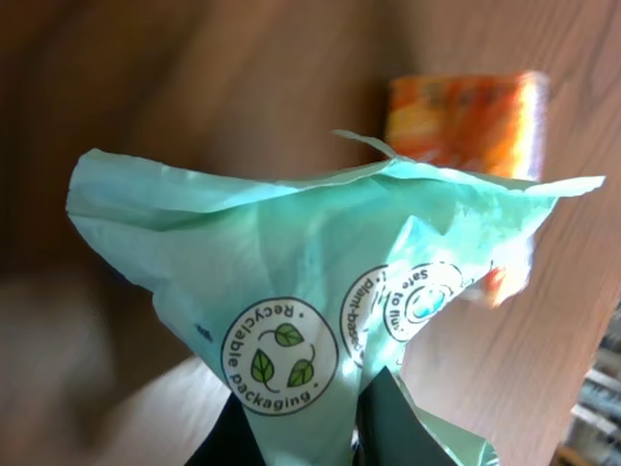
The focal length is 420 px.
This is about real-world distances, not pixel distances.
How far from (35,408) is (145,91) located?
88mm

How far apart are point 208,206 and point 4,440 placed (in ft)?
0.305

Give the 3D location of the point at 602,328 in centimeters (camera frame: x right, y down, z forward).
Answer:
(27.5, 9.0, 39.7)

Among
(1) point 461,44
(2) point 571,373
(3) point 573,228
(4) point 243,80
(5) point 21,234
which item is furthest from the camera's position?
(2) point 571,373

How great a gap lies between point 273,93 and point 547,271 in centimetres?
24.6

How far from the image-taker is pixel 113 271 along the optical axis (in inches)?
4.42

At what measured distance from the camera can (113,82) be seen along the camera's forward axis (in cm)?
10.3

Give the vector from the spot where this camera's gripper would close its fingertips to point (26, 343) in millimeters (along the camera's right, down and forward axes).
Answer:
(-69, -7, 8)

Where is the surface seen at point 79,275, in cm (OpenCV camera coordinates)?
(-6.0, 1.1, 10.7)

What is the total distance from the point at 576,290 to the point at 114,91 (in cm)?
35.5

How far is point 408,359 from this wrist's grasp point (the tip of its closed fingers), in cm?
12.8

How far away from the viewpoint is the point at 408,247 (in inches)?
2.83

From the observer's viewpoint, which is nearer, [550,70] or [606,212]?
[550,70]

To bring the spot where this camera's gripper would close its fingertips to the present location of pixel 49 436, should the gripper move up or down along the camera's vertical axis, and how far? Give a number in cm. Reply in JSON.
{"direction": "down", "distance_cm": 2.1}

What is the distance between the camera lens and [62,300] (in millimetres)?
106

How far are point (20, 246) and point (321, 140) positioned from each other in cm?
9.5

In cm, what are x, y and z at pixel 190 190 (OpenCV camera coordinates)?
(-2.0, -0.7, 6.9)

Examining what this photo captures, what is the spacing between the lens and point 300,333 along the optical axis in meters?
0.065

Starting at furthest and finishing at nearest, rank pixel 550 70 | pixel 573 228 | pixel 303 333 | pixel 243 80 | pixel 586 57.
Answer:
pixel 573 228 → pixel 586 57 → pixel 550 70 → pixel 243 80 → pixel 303 333

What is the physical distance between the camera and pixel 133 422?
125 mm

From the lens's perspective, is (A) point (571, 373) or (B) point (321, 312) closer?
(B) point (321, 312)

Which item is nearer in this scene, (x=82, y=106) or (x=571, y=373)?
(x=82, y=106)

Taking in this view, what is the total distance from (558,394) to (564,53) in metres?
0.276

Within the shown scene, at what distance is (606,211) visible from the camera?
0.337 m

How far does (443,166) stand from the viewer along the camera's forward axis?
0.145 metres

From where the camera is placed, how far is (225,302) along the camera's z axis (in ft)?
0.213

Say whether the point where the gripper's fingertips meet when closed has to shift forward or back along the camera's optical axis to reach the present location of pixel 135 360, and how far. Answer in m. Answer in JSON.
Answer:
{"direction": "forward", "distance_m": 0.027}
